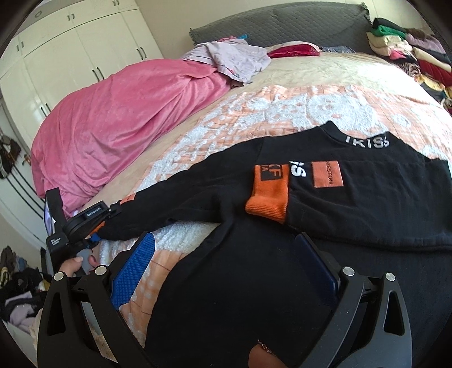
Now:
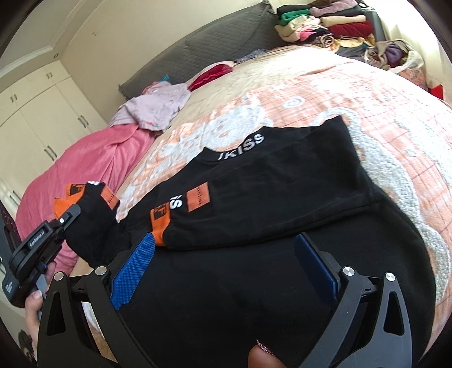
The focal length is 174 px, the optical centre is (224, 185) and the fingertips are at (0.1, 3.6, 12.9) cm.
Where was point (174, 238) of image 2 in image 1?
[306, 217]
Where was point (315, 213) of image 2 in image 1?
[434, 238]
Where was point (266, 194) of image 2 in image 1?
[400, 204]
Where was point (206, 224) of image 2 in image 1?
[347, 213]
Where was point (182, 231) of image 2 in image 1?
[315, 211]
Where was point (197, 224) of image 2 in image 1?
[336, 209]
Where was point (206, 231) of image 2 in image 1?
[350, 220]
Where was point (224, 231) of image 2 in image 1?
[370, 229]
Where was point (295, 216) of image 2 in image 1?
[421, 236]
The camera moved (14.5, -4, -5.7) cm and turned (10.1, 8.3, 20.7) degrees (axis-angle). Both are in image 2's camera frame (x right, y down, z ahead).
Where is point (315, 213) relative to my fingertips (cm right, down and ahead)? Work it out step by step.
In image 1: (434, 238)
Lens distortion: too large to triangulate
Depth ≈ 16.1 cm
Right of the camera ≈ 9.4 cm
Down from the camera ≈ 2.8 cm
From the fingertips = (right, down, depth) − fingertips = (9.4, 2.8, 16.1) − (0.1, 3.6, 12.9) = (9.3, -0.8, 3.2) cm
If I closed now, would that point be between the fingertips? no
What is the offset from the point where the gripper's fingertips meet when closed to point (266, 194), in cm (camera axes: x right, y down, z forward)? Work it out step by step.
In image 1: (400, 204)
Lens distortion: too large to triangulate
Depth ≈ 22.0 cm
Right of the camera = (x − centre x) × depth ÷ focal length = (266 − 224) × 22.0 ÷ 174 = 5.3 cm
Down from the camera = (y − centre y) × depth ÷ focal length = (194 − 185) × 22.0 ÷ 174 = 1.1 cm
From the fingertips = (right, down, depth) − fingertips = (5.3, 1.1, 22.0) − (0.1, 3.6, 12.9) = (5.2, -2.5, 9.1) cm
If I closed now, would that point be between the fingertips? no
